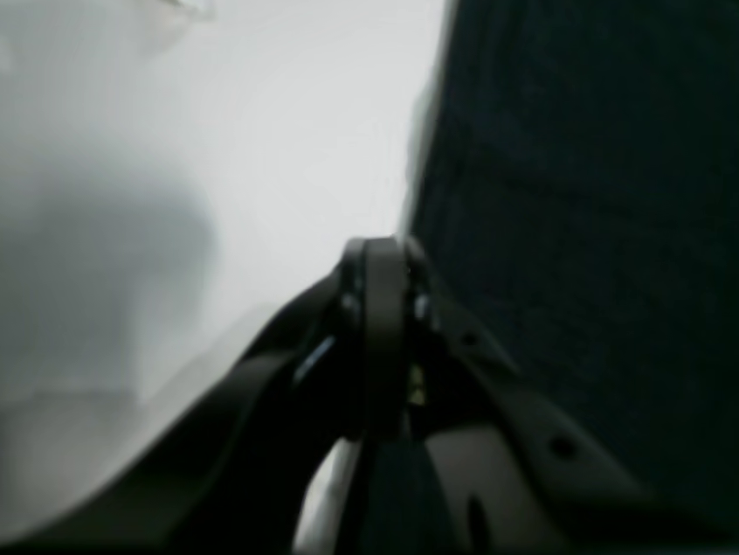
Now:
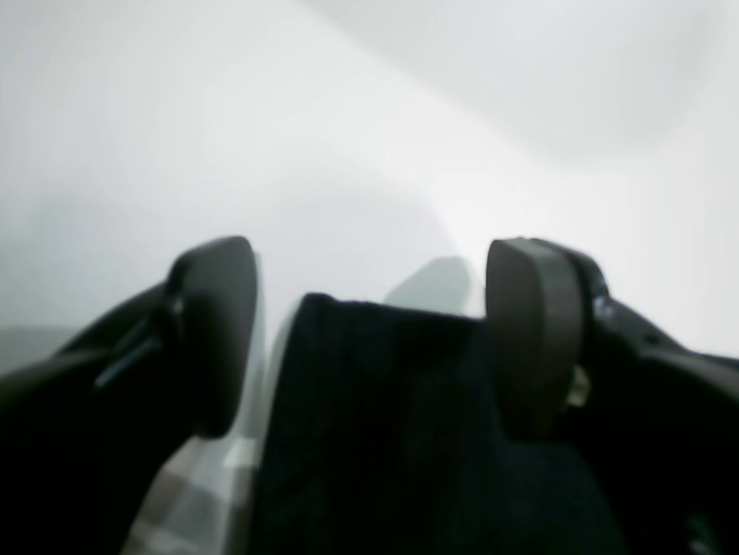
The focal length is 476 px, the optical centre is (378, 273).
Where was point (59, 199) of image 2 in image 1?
out of view
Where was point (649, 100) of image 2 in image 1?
out of view
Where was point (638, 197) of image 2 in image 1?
out of view
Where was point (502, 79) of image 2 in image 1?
out of view
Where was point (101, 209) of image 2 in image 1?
out of view
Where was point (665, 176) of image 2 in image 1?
out of view
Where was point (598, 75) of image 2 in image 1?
out of view
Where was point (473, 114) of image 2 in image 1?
out of view
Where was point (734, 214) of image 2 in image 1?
out of view
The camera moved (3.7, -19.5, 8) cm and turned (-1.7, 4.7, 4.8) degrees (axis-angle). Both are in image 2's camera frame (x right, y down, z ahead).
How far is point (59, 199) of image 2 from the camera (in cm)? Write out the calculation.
Match in image 1: out of view, so can't triangulate
Depth ≈ 11.9 cm
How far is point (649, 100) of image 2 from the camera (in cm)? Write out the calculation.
Match in image 1: out of view, so can't triangulate
Depth ≈ 13.3 cm
